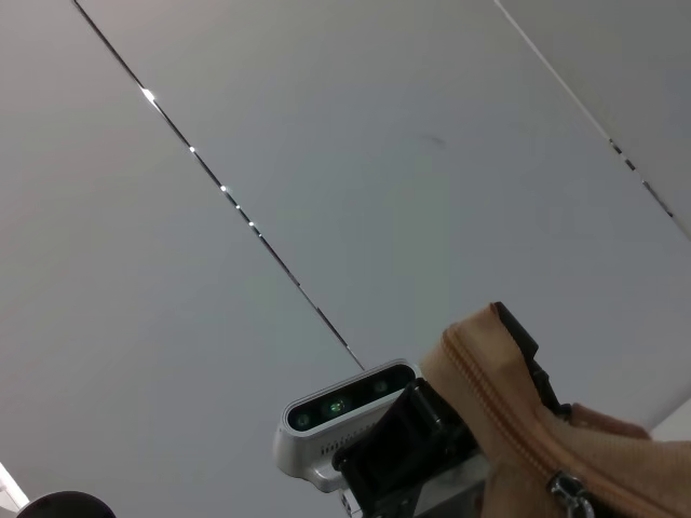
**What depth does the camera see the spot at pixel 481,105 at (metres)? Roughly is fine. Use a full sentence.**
The picture puts the spot at pixel 481,105 at a depth of 0.80 meters.

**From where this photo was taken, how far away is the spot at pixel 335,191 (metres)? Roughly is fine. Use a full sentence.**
Along the camera's viewing axis, the spot at pixel 335,191 is 0.79 meters out.

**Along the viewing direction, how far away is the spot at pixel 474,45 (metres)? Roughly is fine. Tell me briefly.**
The spot at pixel 474,45 sits 0.80 meters from the camera.

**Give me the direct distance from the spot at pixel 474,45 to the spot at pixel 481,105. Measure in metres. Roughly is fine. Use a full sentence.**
The 3D distance between the spot at pixel 474,45 and the spot at pixel 481,105 comes to 0.07 meters.

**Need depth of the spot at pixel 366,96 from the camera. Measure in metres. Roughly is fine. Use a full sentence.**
The range from the camera to the spot at pixel 366,96 is 0.80 meters.

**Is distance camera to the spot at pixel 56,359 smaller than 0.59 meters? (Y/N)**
N

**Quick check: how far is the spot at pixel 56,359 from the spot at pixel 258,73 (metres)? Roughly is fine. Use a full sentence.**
In the real scene, the spot at pixel 56,359 and the spot at pixel 258,73 are separated by 0.41 meters, point to point.

